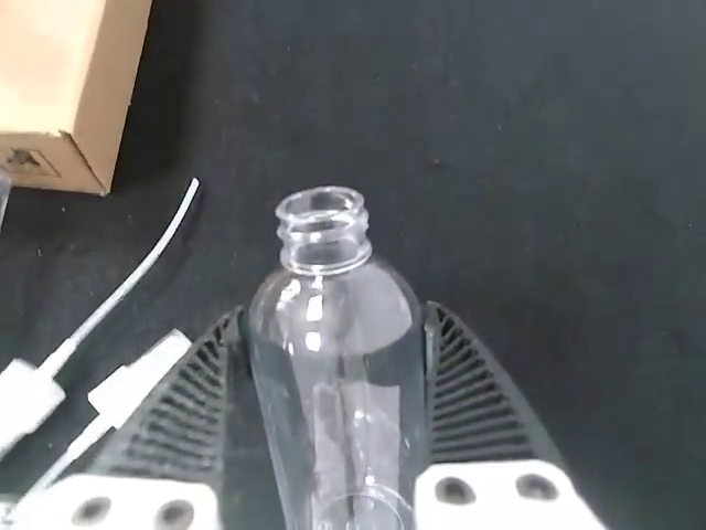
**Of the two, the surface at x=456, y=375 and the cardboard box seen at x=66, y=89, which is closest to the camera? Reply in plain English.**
It looks like the surface at x=456, y=375 is nearer.

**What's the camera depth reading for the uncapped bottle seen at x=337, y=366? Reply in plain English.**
It's roughly 115 mm from the lens.

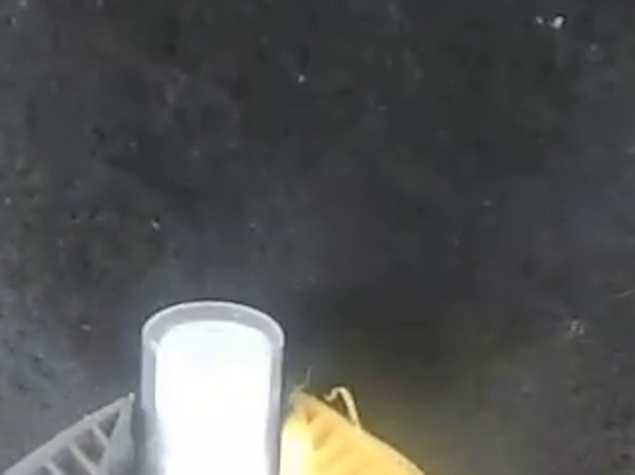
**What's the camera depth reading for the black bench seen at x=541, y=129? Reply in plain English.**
It's roughly 124 mm from the lens.

